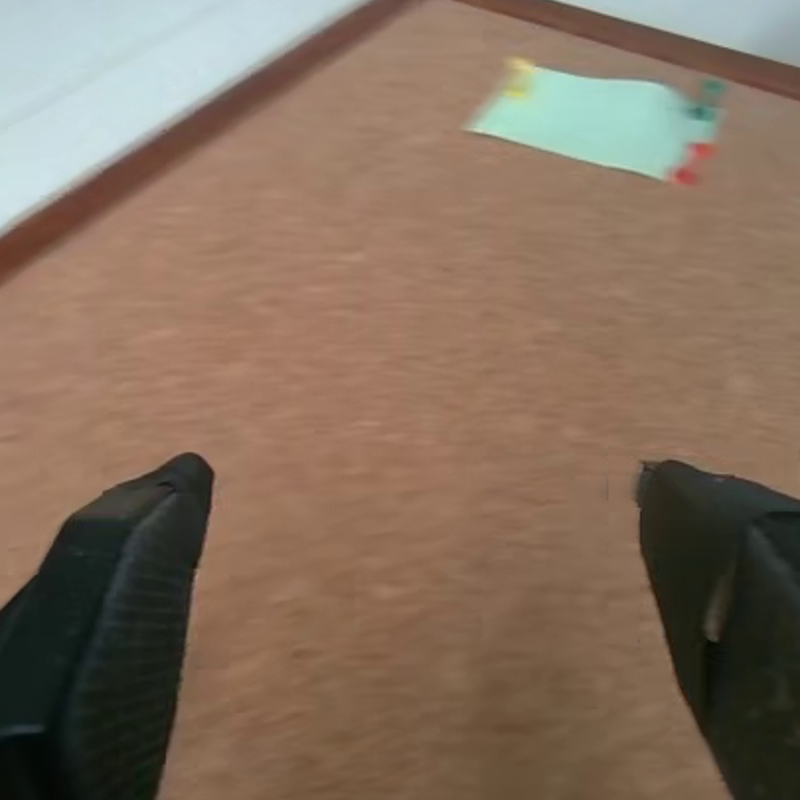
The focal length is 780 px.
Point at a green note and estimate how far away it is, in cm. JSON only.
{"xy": [625, 125], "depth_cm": 26.7}
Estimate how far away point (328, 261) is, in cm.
22.9
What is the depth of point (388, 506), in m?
0.176
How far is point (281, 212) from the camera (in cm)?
24.4
